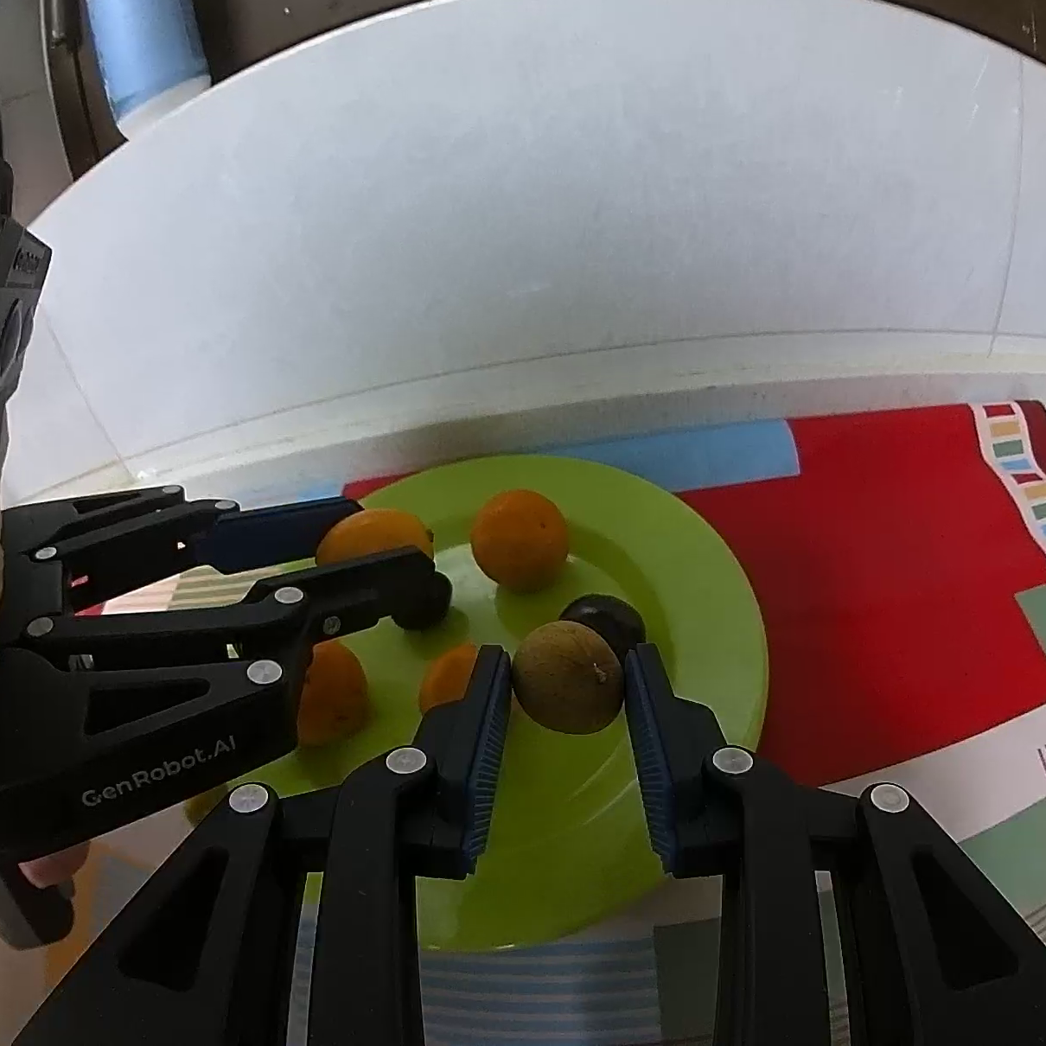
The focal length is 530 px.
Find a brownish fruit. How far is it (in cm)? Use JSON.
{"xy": [566, 672], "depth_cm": 10.9}
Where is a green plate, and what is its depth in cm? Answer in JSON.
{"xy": [566, 857], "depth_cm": 13.6}
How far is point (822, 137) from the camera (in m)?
0.175
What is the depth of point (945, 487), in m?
0.228
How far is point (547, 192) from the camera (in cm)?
19.9
